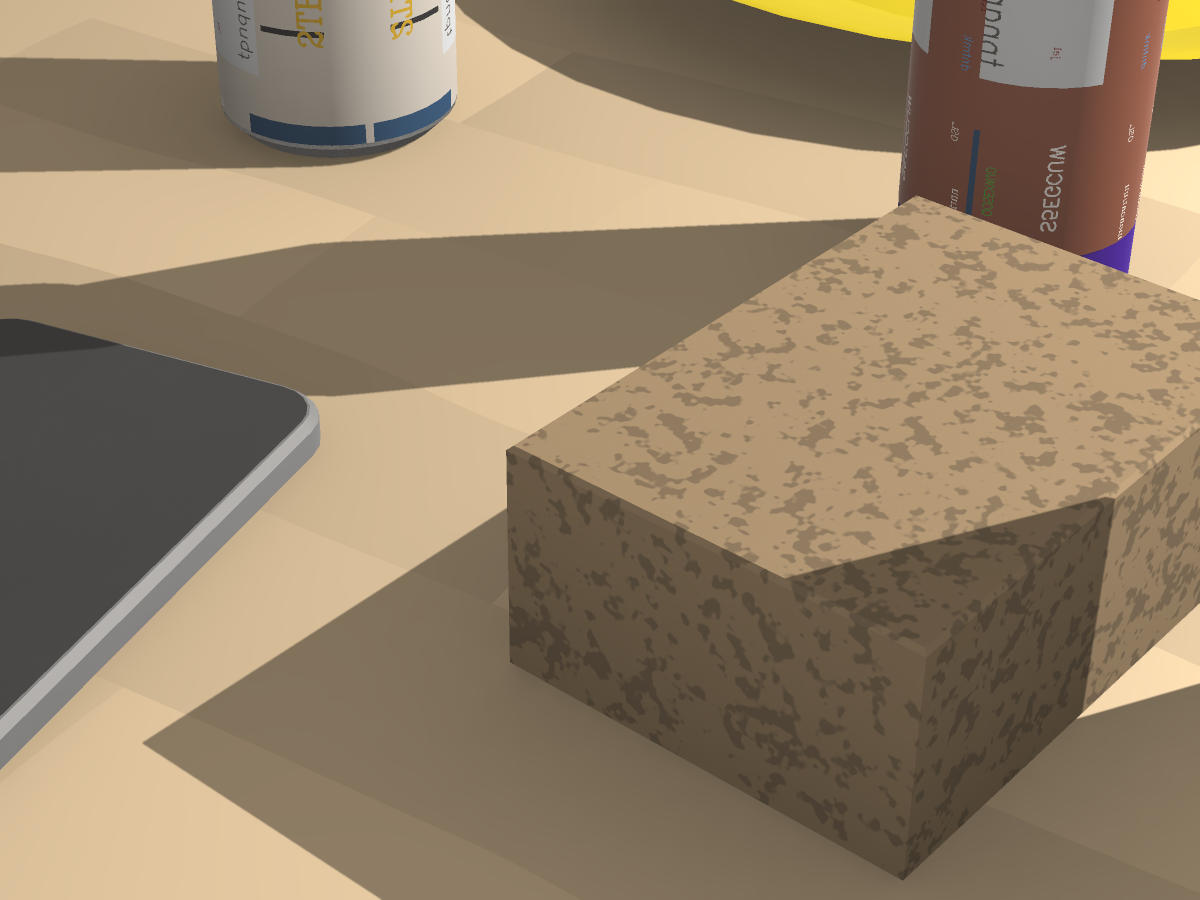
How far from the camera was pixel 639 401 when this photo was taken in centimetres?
36.7

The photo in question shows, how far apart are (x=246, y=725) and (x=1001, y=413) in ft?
0.409

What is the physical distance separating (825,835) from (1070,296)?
0.104 metres

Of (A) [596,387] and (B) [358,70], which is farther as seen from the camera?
(B) [358,70]

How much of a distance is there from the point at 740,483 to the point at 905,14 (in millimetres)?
265

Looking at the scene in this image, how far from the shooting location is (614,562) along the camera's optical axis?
35.1 centimetres

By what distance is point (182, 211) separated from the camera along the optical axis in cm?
50.5

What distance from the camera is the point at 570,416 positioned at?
363 millimetres

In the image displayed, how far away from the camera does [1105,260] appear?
466 millimetres

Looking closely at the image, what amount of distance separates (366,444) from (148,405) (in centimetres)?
3.9

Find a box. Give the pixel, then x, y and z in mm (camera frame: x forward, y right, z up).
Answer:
[873, 525], at (340, 39, -11)

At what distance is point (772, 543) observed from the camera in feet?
1.104

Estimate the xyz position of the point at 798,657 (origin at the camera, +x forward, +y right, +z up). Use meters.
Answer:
(0.333, 0.028, -0.029)

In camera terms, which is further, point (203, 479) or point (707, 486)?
point (203, 479)

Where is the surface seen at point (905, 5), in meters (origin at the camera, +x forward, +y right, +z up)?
(0.588, 0.075, 0.109)

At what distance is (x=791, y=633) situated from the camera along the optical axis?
1.090 ft

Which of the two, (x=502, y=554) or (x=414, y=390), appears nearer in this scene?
(x=502, y=554)

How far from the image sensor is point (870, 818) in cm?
33.8
